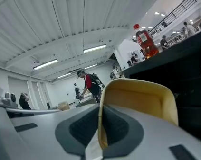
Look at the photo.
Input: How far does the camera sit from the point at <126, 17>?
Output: about 2.06 metres
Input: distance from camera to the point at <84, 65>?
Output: about 5.45 metres
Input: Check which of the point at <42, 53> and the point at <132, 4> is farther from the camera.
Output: the point at <42, 53>
